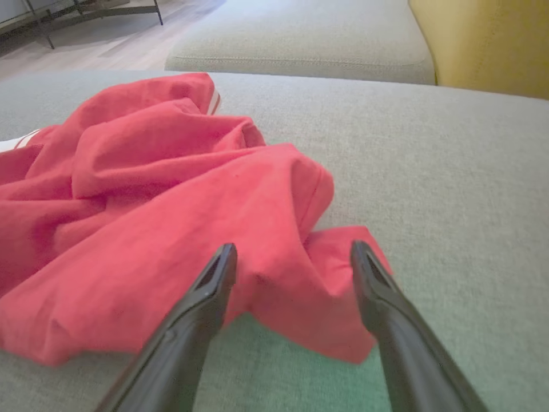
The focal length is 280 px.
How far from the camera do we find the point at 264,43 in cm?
57.2

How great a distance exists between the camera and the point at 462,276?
0.514 feet

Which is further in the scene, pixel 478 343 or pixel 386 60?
pixel 386 60

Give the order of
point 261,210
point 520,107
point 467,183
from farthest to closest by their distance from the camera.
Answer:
point 520,107, point 467,183, point 261,210

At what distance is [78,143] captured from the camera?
0.183 metres

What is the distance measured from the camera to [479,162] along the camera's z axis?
0.735ft

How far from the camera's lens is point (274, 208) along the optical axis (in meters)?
0.113

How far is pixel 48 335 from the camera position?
123mm

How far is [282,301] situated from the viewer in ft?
0.355

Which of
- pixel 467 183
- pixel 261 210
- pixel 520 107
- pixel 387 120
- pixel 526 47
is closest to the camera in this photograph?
pixel 261 210

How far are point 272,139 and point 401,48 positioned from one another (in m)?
0.436

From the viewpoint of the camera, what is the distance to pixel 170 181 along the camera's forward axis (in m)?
0.155

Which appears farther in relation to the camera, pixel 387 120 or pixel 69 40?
pixel 69 40

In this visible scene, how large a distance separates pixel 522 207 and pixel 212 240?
215 millimetres

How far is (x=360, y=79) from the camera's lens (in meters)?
0.528

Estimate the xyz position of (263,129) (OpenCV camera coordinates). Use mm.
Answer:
(-10, -72, 275)

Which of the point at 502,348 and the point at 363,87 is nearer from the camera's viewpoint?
the point at 502,348

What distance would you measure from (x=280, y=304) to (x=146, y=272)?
5.7 cm

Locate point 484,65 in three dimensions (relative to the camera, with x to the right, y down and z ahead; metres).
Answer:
(0.336, -0.226, 0.441)

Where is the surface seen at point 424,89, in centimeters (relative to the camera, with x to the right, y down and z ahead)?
(18.1, -14.1, 33.9)

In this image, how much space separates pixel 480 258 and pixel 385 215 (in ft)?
0.207

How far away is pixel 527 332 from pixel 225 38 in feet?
2.160

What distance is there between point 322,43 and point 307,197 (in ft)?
1.722
